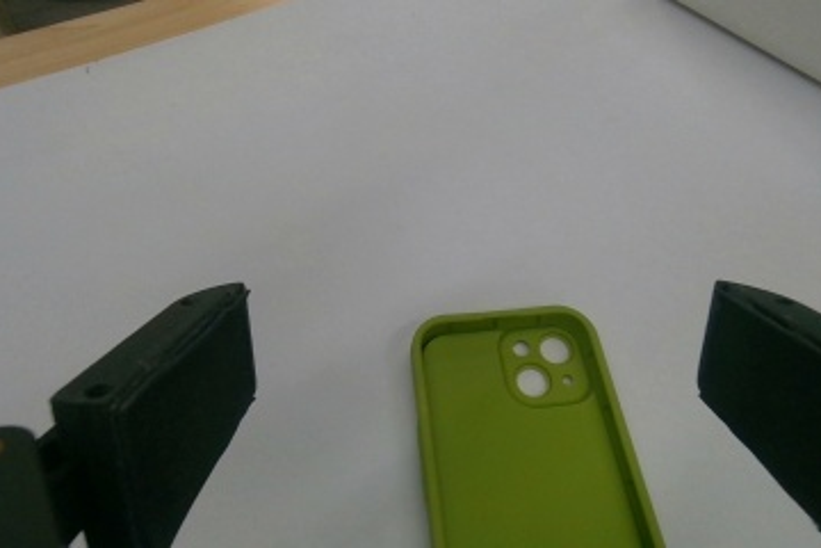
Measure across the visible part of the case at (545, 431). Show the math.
Real size ≈ 7.7 cm
Endpoints: (421, 444), (623, 424)
Apparent size = √((623 - 421)² + (444 - 424)²) = 203 px
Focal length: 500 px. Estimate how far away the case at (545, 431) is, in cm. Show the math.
Distance from the camera = focal length · real size / apparent size = 500 · 7.7 / 203 = 19.0 cm
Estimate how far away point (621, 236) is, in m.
0.245
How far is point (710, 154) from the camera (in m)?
0.281
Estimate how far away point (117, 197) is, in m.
0.248
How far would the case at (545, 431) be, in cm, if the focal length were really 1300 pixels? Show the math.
Distance from the camera = focal length · real size / apparent size = 1300 · 7.7 / 203 = 49.3 cm
